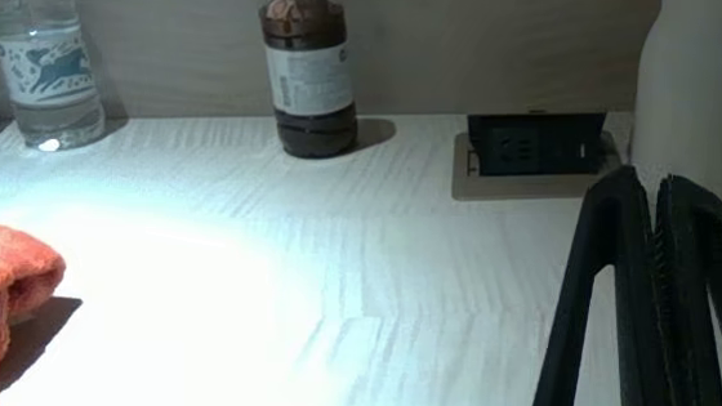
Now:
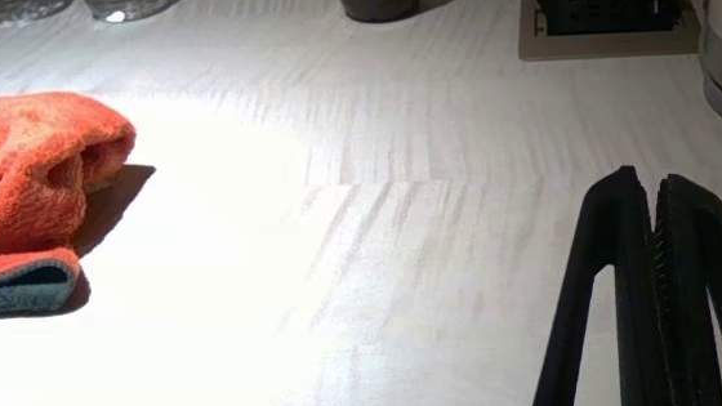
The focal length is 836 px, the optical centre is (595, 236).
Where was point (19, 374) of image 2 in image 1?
out of view
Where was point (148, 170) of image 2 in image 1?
[75, 303]
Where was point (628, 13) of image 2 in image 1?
[557, 157]
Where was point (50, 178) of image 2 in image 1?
out of view
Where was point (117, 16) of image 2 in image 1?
[51, 144]
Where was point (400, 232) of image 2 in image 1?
[331, 369]
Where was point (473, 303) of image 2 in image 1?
out of view
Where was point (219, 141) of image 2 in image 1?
[151, 274]
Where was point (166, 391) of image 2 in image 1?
out of view
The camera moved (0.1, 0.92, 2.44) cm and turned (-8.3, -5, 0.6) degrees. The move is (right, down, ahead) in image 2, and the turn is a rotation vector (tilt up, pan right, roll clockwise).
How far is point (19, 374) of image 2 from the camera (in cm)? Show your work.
Same point in image 1: out of view, so can't triangulate
Depth by eye ≈ 36.7 cm
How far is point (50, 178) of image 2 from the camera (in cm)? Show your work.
Same point in image 1: out of view, so can't triangulate
Depth by eye ≈ 42.0 cm
